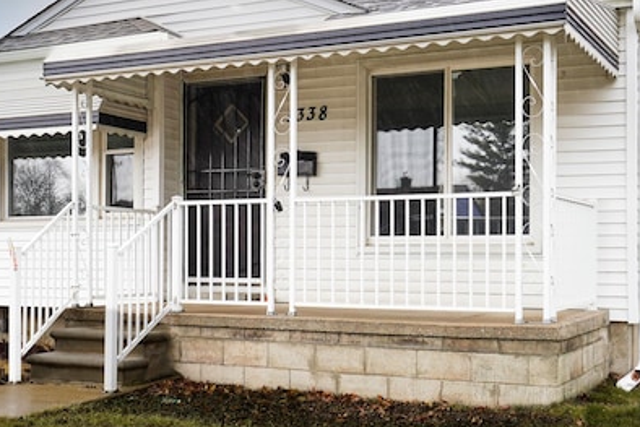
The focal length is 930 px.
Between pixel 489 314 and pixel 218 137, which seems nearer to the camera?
pixel 489 314

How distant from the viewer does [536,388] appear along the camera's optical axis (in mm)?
6273

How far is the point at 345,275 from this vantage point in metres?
7.82

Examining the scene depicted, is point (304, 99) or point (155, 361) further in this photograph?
point (304, 99)

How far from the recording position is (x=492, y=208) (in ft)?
26.8

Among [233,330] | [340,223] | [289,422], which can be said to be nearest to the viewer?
[289,422]

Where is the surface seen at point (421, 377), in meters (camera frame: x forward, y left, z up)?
(6.63, -0.73, -1.17)

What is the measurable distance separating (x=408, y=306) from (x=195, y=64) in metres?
2.58

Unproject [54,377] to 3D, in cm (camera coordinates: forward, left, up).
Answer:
(745, 215, -133)

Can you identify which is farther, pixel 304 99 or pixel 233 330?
pixel 304 99

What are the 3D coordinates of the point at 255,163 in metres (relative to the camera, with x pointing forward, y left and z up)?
(9.21, 0.63, 0.49)

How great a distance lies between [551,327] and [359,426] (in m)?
1.47

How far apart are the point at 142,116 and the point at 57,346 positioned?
2.61 metres

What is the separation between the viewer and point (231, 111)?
30.9ft

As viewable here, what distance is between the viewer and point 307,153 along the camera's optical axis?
345 inches

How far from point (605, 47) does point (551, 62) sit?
100 centimetres

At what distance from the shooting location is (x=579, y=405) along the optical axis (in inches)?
252

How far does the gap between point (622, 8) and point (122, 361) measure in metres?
5.02

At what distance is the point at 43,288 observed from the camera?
8178 mm

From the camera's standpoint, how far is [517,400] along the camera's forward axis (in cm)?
633

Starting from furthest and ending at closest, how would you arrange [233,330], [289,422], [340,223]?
[340,223] → [233,330] → [289,422]

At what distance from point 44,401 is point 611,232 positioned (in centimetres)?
473

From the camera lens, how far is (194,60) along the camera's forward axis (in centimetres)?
747
